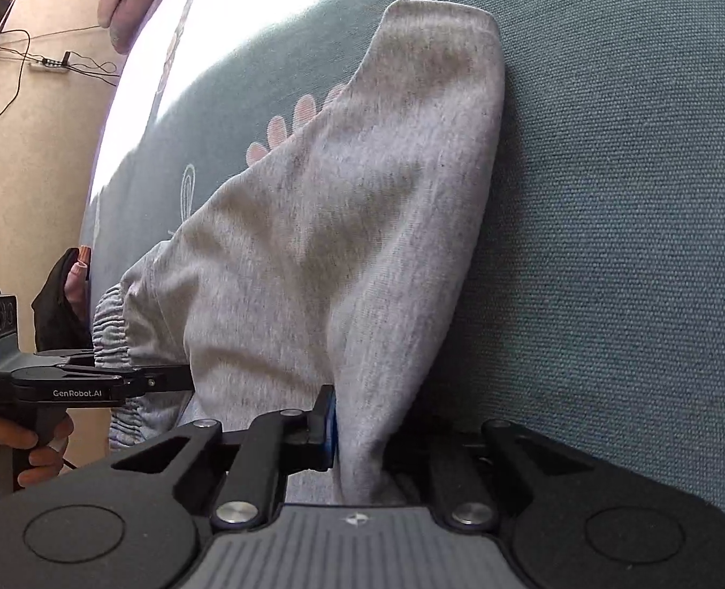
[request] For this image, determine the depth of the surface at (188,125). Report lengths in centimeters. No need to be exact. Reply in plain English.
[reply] The surface at (188,125) lies at roughly 36 cm from the camera.
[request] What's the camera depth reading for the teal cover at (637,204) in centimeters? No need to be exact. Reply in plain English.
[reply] The teal cover at (637,204) appears at a camera distance of 10 cm.
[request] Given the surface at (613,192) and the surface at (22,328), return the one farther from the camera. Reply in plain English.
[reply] Comparing the surface at (613,192) with the surface at (22,328), the object at greater depth is the surface at (22,328).
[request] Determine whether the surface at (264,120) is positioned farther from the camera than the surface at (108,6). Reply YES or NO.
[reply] NO.
